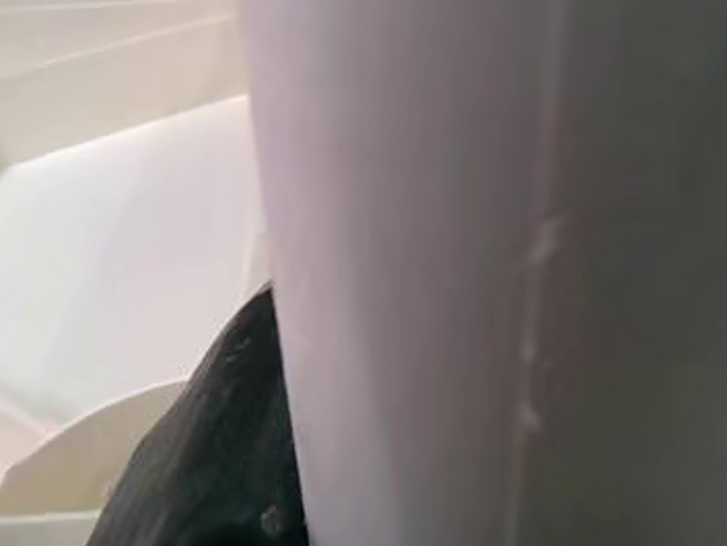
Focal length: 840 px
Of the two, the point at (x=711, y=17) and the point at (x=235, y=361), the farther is the point at (x=235, y=361).
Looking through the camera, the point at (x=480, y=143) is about 5.3 cm away.
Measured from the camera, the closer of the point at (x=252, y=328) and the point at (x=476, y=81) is the point at (x=476, y=81).
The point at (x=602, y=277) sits 5.6 cm from the camera.
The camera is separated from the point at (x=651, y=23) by 4.6 cm.
